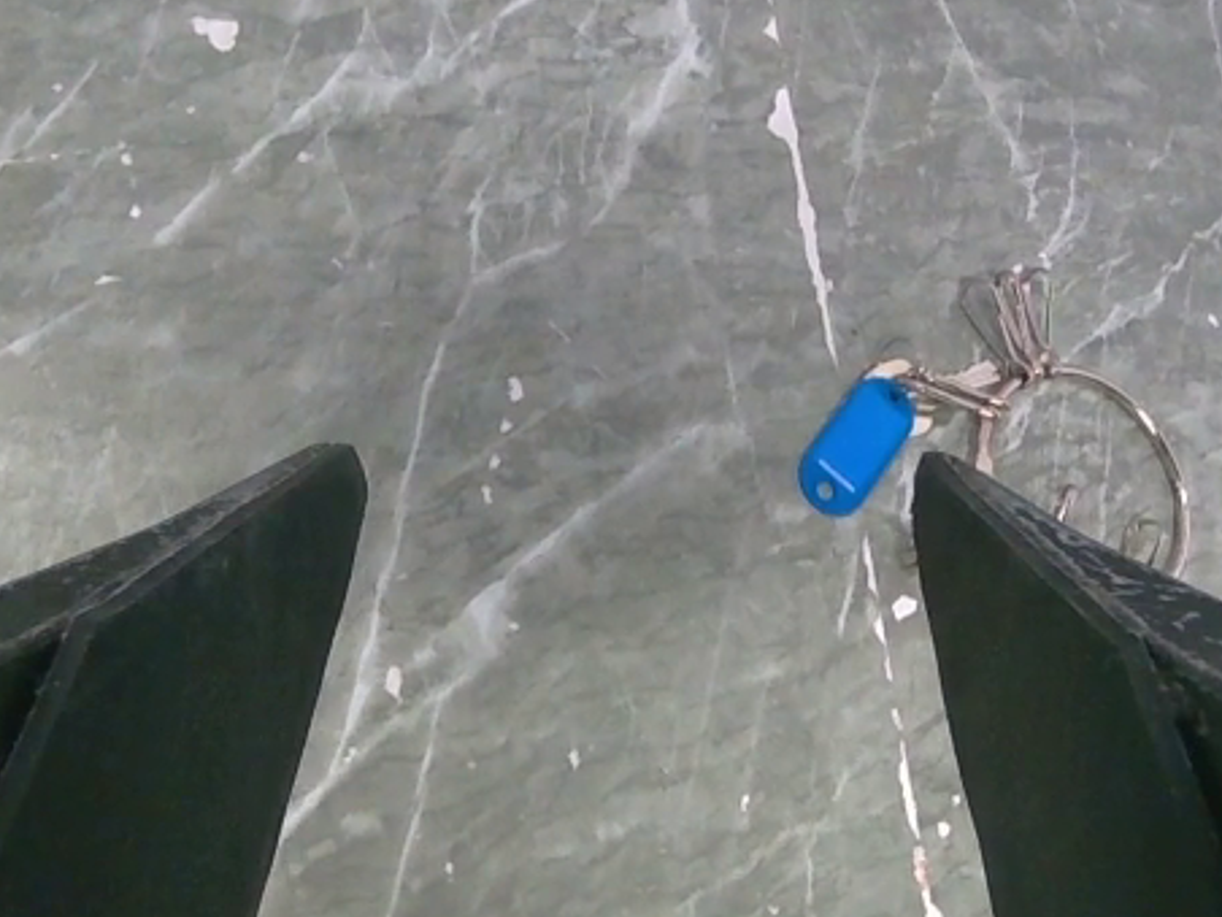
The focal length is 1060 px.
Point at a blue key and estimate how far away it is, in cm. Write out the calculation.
Pixel: (861, 436)
Edges: (826, 422), (886, 467)
Span in the image = √((886 − 826)² + (467 − 422)²) = 75 px
Physical span ≈ 2.3 cm
Depth = focal length × physical span ÷ span in the image = 1060 × 2.3 ÷ 75 = 32.5 cm
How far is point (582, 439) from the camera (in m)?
0.296
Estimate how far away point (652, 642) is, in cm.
28.2
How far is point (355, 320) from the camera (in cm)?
28.7
